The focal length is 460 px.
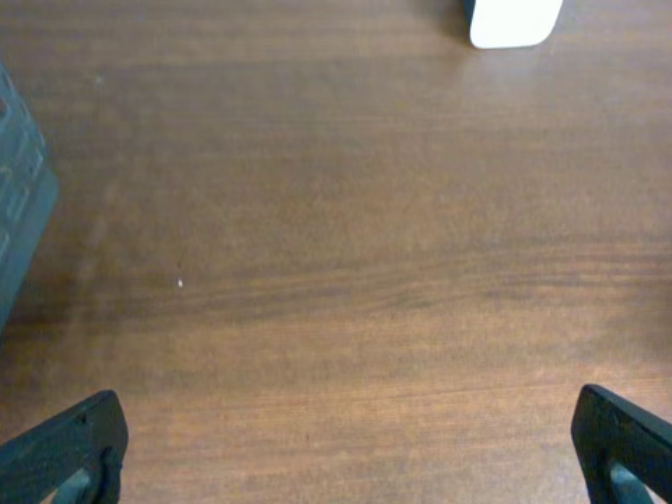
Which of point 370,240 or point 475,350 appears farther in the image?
point 370,240

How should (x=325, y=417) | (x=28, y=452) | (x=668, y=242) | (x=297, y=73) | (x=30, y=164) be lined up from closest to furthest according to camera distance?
(x=28, y=452)
(x=325, y=417)
(x=30, y=164)
(x=668, y=242)
(x=297, y=73)

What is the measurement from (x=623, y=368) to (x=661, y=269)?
9.6 centimetres

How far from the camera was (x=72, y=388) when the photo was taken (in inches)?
11.90

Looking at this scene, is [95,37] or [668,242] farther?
[95,37]

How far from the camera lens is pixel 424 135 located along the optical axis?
1.346ft

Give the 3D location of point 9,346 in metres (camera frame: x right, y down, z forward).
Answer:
(-0.223, 0.064, 0.315)

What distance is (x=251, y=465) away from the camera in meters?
0.281

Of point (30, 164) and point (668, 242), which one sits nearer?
point (30, 164)

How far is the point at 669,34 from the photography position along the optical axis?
48.4cm

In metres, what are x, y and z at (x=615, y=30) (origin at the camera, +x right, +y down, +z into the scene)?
(0.309, -0.245, 0.486)

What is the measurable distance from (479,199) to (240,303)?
0.212 metres

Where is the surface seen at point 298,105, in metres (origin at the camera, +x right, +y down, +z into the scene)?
(-0.034, -0.137, 0.426)

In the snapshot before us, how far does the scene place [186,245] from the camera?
0.354 m

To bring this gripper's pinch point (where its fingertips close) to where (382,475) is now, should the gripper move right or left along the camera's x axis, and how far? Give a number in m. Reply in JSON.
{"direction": "right", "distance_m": 0.026}

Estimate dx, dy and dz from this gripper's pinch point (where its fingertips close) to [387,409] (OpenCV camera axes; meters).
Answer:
(0.031, 0.070, 0.202)

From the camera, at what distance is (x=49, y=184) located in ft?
1.185

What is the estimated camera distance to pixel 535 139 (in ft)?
1.345

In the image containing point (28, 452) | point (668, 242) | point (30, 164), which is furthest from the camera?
point (668, 242)

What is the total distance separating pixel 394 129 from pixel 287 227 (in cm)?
13.9

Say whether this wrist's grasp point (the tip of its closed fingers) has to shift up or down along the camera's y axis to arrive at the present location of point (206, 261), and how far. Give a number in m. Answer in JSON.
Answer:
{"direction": "up", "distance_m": 0.027}

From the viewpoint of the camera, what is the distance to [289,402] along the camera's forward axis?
30.0 centimetres

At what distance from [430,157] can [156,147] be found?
24.0 cm

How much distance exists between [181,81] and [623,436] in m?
0.457

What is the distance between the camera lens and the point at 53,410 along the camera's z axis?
29.6 cm

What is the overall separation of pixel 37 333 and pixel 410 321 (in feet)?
0.856

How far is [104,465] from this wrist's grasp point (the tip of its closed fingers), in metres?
0.049
